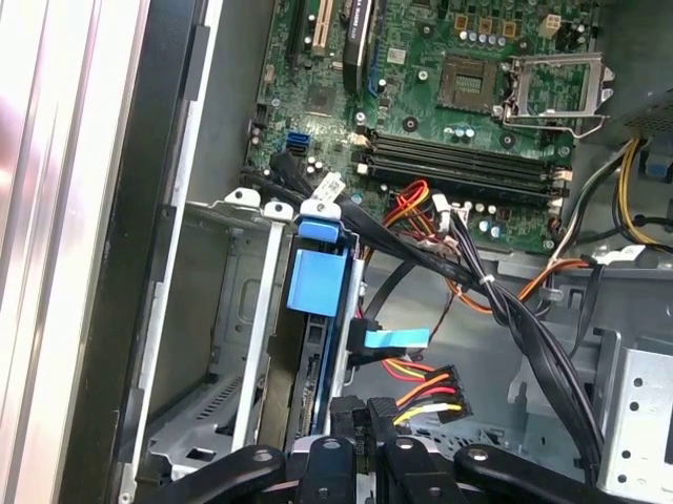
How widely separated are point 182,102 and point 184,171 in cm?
2.8

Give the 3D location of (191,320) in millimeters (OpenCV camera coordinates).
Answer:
(-92, 42, 271)

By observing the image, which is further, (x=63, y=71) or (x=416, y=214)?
(x=63, y=71)

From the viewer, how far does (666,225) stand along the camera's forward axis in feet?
1.048

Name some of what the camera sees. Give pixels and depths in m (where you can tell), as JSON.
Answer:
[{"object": "disk", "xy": [315, 356], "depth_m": 0.183}, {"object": "flat blue data cable", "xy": [395, 338]}, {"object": "power connector", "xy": [456, 398], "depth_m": 0.192}]

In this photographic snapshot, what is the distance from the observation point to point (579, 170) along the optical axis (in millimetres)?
323

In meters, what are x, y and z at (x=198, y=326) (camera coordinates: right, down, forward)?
(-0.093, 0.047, 0.285)

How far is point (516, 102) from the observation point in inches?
12.20

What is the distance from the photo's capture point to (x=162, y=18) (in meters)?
0.166

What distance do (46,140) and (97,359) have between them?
0.903 feet

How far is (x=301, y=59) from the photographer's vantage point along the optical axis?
0.323m

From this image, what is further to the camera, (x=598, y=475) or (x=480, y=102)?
(x=480, y=102)

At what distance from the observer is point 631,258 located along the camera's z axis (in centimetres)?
22.8

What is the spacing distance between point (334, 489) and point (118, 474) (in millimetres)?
125

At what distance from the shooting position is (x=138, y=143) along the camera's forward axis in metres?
0.166

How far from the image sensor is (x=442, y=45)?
0.320 m

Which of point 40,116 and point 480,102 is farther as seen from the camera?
point 40,116

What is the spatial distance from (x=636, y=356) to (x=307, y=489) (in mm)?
153
